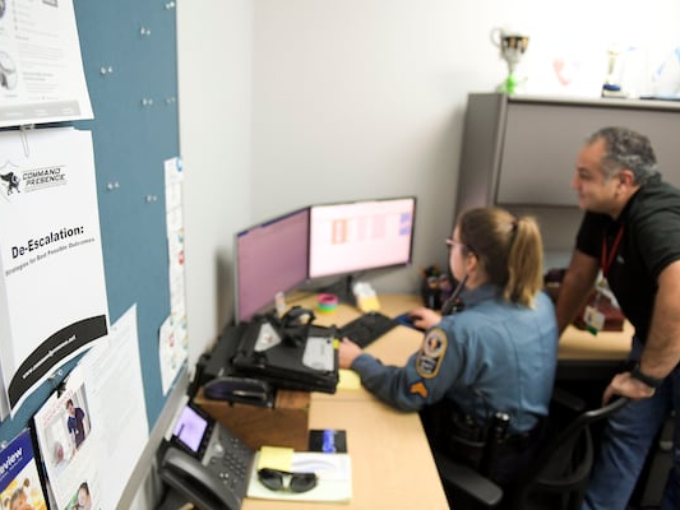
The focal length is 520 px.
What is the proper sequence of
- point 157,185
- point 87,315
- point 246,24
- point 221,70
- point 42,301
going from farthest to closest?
point 246,24 → point 221,70 → point 157,185 → point 87,315 → point 42,301

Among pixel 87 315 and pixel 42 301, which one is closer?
pixel 42 301

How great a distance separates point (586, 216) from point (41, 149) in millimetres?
1955

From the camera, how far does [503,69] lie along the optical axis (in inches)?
90.6

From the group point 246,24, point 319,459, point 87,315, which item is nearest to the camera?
point 87,315

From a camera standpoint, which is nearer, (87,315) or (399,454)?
(87,315)

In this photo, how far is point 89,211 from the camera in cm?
73

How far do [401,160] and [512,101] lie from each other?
575 millimetres

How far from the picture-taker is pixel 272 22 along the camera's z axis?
2.18 m

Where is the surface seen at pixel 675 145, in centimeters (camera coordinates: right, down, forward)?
(135, -44, 212)

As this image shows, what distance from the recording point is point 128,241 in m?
0.90

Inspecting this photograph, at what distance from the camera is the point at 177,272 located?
4.03 feet

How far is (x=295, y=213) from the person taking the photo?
2.04m

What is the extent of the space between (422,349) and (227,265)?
0.75 meters

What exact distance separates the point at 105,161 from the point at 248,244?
0.96 meters

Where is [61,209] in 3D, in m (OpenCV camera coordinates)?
(-0.35, -0.06, 0.65)

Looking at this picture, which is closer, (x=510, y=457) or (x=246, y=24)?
(x=510, y=457)

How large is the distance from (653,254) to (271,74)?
1.61 metres

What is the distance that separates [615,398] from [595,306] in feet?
1.68

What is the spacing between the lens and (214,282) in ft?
5.57

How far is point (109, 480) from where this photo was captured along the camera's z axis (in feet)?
2.80

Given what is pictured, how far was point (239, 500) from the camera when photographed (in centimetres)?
119

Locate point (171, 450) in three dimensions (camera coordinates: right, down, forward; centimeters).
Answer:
(-35, 41, 108)
